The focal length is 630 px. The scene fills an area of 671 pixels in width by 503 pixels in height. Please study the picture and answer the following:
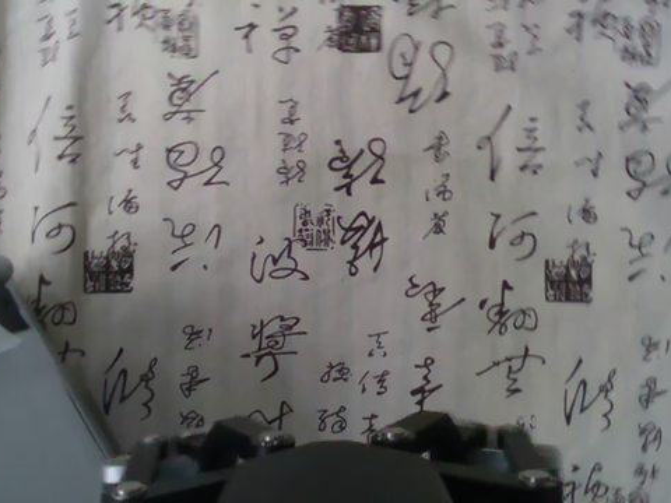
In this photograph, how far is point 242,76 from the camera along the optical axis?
0.422 m

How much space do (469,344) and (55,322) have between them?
27.4cm

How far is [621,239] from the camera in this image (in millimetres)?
423

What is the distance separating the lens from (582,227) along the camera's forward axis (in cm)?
42.3

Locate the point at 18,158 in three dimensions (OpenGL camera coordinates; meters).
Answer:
(-0.208, 0.061, -0.418)

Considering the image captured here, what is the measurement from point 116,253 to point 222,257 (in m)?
0.070

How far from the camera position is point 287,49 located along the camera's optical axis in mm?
422

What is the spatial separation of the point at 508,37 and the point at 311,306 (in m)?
0.224

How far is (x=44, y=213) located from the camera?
41.8 centimetres

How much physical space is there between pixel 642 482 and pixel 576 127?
0.794ft

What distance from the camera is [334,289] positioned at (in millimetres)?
423

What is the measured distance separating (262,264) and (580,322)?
217mm

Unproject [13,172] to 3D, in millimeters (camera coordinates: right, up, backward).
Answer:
(-211, 52, -418)

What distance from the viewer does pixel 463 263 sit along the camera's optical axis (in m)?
0.423

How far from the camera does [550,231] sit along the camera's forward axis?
423mm

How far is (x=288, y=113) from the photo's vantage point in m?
0.423

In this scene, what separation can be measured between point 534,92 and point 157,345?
0.997 ft

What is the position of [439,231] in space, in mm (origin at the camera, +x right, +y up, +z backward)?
(70, 14, -423)
